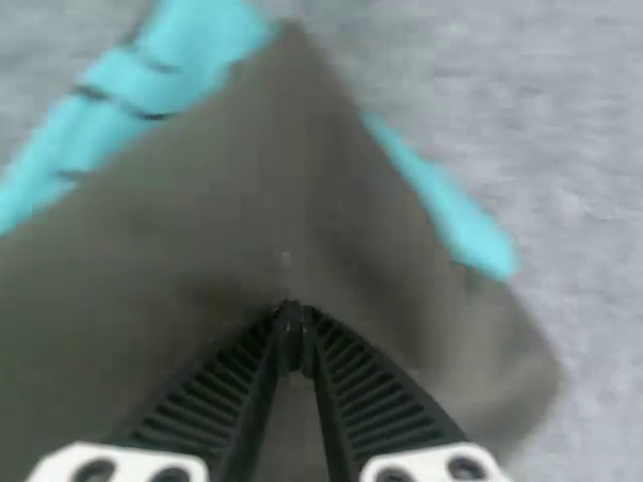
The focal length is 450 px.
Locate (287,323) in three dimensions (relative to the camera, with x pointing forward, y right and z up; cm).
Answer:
(12.4, -1.2, -2.3)

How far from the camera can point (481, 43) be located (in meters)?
0.20

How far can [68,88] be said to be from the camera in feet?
0.42

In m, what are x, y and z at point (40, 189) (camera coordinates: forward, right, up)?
(0.116, -0.074, 0.013)

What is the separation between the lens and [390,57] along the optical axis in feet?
0.58

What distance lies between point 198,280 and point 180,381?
0.04 m

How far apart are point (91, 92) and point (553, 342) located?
0.716ft

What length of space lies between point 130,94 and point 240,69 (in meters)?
0.03

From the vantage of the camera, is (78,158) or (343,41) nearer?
(78,158)

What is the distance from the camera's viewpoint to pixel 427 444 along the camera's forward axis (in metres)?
0.08

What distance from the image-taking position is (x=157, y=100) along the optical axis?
4.97 inches

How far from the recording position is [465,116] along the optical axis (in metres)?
0.19

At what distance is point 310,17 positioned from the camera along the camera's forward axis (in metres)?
0.16

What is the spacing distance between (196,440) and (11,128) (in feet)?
0.32

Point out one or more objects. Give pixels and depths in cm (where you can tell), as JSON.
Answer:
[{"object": "teal shirt", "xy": [172, 60], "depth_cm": 12.6}, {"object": "dark grey shirt", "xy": [252, 201]}]

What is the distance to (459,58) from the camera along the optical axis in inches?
7.52

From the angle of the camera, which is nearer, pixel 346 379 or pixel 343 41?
pixel 346 379

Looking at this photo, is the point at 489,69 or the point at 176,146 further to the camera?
the point at 489,69
